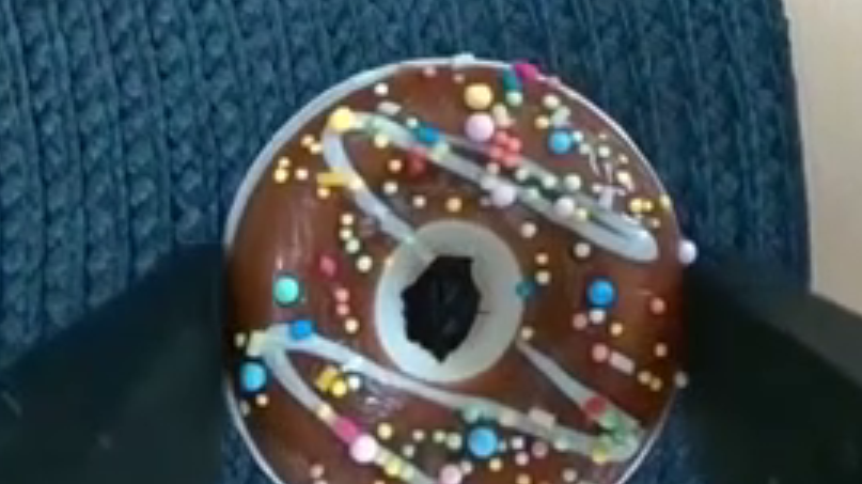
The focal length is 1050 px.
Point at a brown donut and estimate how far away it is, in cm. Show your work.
Location: (456, 245)
Opposite edges: (232, 307), (677, 307)
Span in pixels = 677 − 232 = 445 px
Physical span ≈ 4.2 cm
Depth = focal length × physical span / span in pixels = 1050 × 4.2 / 445 = 9.9 cm
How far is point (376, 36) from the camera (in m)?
0.117
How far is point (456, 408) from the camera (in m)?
0.096
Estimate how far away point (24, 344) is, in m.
0.115
